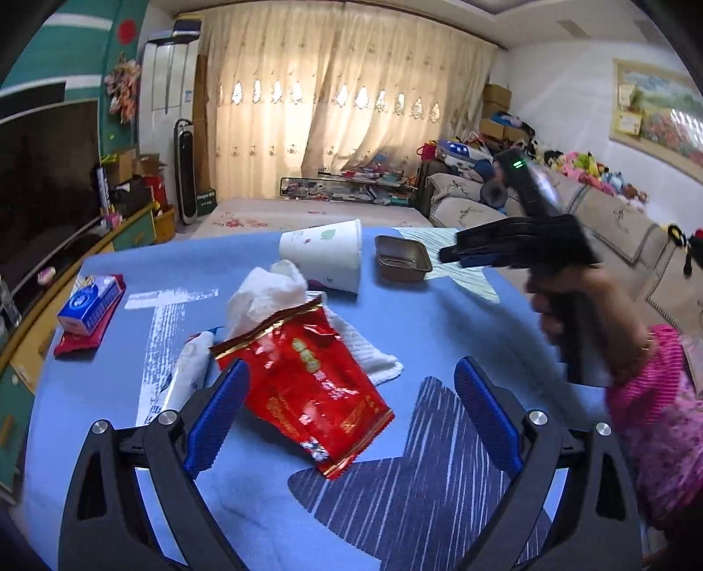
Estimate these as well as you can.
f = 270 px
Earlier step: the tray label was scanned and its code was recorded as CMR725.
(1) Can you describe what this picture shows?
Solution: A black gripper with blue pads reaches over a table holding a shiny packet, a paper cup, a tube, crumpled tissue and a small tray, while a person's hand holds another black device on the right.
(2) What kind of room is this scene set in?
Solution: It is set in a living room with a sofa, a television and curtains.
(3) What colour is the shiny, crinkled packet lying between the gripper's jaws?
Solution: Red with gold
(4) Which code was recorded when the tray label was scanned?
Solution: The recorded code was CMR725.
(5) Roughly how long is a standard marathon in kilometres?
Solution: About 42 kilometres
(6) Checking: how far is the red foil wrapper located at (x=307, y=387) from my camera right now? Answer in a sentence.
Solution: It's roughly 15.9cm from the lens.
